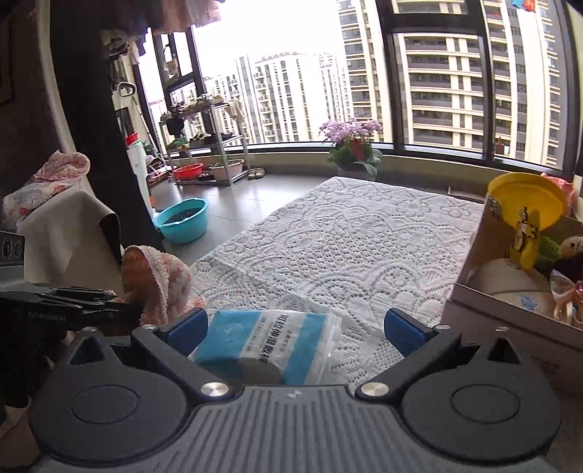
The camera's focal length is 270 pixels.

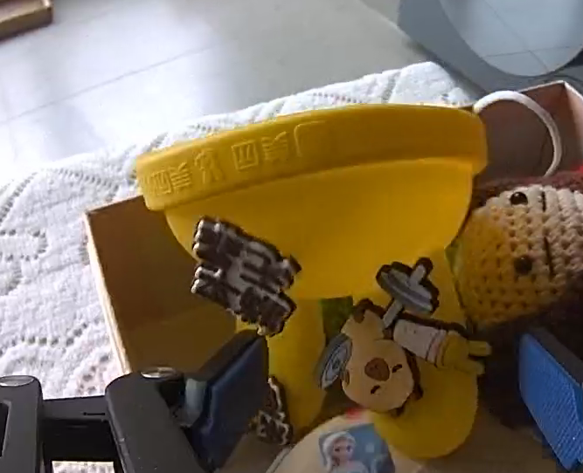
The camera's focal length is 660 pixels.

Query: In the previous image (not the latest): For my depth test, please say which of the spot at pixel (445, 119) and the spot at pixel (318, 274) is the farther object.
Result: Probably the spot at pixel (445, 119).
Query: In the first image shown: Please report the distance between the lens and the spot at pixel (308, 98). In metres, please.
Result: Estimated at 2.03 metres.
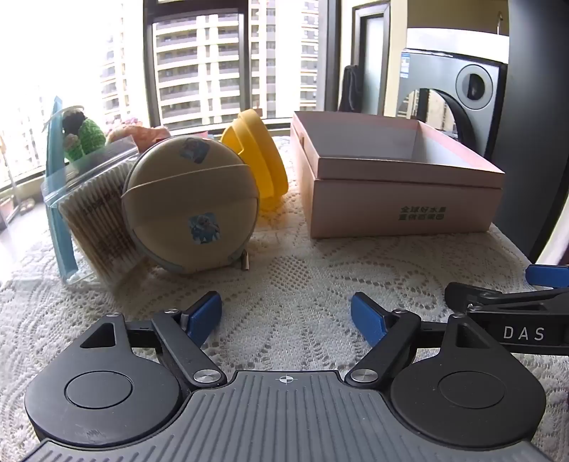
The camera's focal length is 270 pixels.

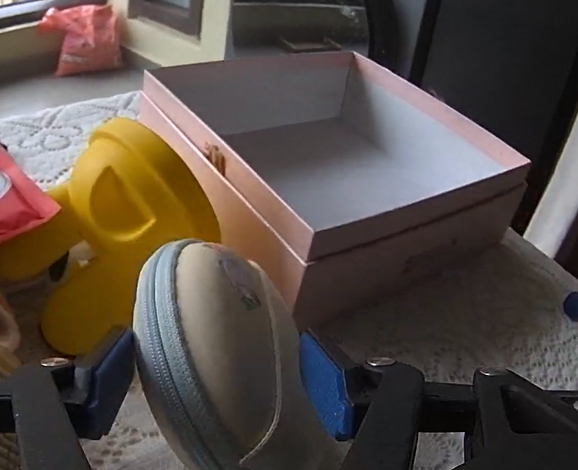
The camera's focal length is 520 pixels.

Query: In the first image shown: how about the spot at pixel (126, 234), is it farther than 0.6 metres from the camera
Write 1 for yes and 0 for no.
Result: 1
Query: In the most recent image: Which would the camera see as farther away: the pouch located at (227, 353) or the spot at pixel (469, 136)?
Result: I think the spot at pixel (469, 136).
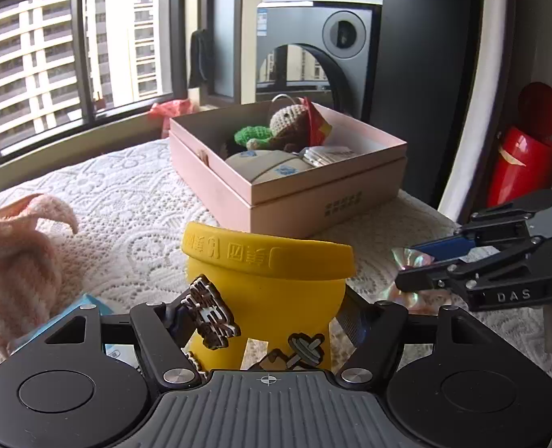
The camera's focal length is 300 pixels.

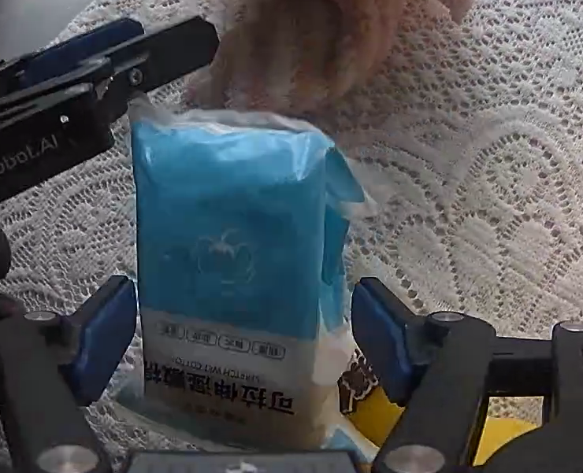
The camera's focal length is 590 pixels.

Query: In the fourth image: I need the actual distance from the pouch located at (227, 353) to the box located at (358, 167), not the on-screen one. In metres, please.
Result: roughly 0.31 metres
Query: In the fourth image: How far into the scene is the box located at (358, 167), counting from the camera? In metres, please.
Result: 0.40 metres.
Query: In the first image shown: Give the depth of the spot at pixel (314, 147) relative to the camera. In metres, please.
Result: 2.12 metres from the camera.
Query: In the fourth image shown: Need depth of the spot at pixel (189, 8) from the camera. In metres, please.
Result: That's 1.57 metres.
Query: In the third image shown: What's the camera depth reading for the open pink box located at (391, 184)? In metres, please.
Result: 0.18 metres, roughly.
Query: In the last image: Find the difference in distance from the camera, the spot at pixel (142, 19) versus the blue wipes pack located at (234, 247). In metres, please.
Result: That's about 0.18 metres.
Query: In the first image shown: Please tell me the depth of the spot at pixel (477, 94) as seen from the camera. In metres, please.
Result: About 1.28 metres.
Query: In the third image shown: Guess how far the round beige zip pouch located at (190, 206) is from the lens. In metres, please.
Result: 0.15 metres from the camera.
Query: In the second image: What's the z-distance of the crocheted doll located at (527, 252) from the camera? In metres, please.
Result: Roughly 0.18 metres from the viewpoint.
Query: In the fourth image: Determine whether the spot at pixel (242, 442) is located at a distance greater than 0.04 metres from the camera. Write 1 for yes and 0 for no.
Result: 1
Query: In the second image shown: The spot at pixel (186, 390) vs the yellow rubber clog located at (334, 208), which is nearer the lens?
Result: The spot at pixel (186, 390) is the nearer one.
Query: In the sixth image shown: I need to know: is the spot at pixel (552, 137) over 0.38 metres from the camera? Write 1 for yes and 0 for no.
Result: 0
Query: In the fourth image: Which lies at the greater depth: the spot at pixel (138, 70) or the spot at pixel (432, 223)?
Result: That's the spot at pixel (138, 70).
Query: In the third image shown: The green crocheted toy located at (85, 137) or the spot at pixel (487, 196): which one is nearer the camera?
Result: The green crocheted toy located at (85, 137) is the nearer one.
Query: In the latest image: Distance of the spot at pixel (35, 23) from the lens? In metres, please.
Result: Estimated at 1.05 metres.
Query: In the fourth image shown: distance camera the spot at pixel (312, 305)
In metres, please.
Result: Depth: 0.24 metres.
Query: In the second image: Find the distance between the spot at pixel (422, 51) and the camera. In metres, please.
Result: I'd say 1.36 metres.
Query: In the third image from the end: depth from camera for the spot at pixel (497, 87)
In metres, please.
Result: Somewhere near 0.95 metres.
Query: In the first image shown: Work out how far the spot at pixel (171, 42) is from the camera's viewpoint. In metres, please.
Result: Around 1.95 metres.
